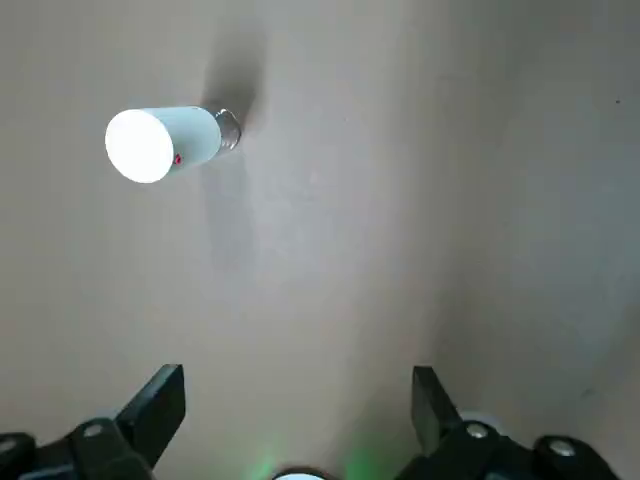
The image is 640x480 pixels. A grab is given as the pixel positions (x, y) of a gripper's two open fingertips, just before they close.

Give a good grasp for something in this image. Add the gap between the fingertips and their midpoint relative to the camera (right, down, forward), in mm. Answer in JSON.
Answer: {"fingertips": [[142, 95], [172, 187]], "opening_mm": 80, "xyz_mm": [-145, -90, 341]}

